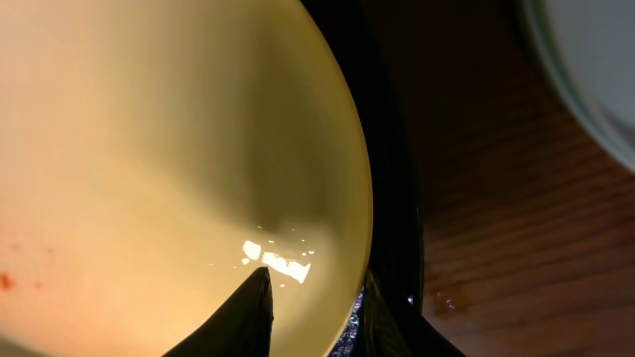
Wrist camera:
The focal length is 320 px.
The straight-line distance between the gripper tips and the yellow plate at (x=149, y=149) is 0.08m.
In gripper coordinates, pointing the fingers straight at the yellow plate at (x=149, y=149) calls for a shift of 0.06m to the left and 0.03m up.
